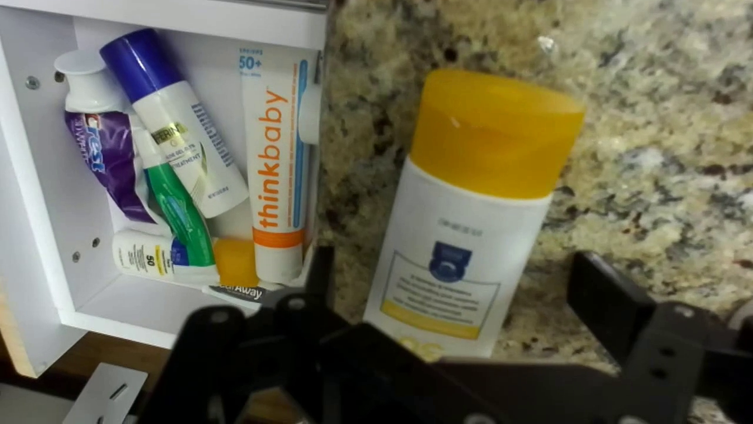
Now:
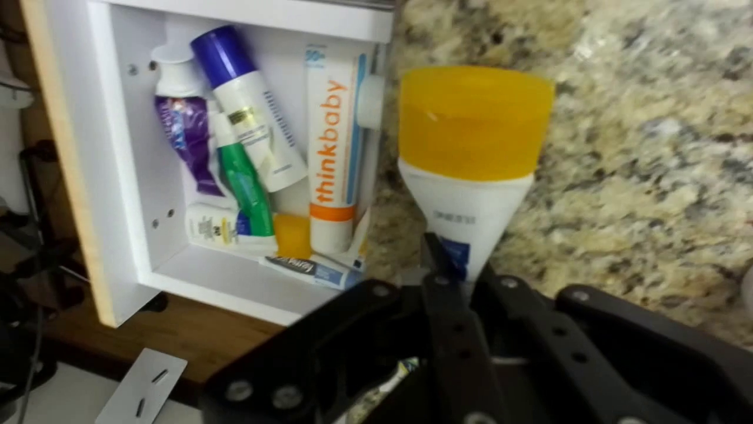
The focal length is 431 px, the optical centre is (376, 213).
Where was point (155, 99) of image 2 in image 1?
[66, 115]
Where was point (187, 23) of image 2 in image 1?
[96, 27]
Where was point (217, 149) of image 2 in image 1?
[144, 171]
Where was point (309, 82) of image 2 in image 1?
[244, 92]
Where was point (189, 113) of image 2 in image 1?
[108, 130]
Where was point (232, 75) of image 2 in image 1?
[154, 87]
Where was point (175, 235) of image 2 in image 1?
[102, 267]
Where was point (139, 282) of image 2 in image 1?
[62, 323]
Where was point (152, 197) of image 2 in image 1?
[70, 226]
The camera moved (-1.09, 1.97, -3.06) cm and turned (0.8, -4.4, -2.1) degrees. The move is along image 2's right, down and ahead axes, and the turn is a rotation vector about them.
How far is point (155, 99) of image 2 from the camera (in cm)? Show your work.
In image 1: (66, 115)
Lens distortion: small
With the camera's turn undone = (66, 115) rotated by (-0.8, 4.4, 2.1) degrees = (118, 116)
Disparity in x = 118 - 155 = -37 px
Pixels from centre = 118 - 376 = -258 px
Depth = (focal length * move right - pixels from centre * move ahead) / disparity = (431 * (-1.09) - (-258) * (-3.06)) / (-37) = (-469.79 - 789.48) / (-37) = -1259.27 / (-37) = 34.0 cm
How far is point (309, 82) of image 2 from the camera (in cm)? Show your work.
In image 1: (244, 92)
Lens distortion: small
With the camera's turn undone = (244, 92) rotated by (-0.8, 4.4, 2.1) degrees = (284, 97)
Disparity in x = 284 - 309 = -25 px
Pixels from centre = 284 - 376 = -92 px
Depth = (focal length * move right - pixels from centre * move ahead) / disparity = (431 * (-1.09) - (-92) * (-3.06)) / (-25) = (-469.79 - 281.52) / (-25) = -751.31 / (-25) = 30.1 cm
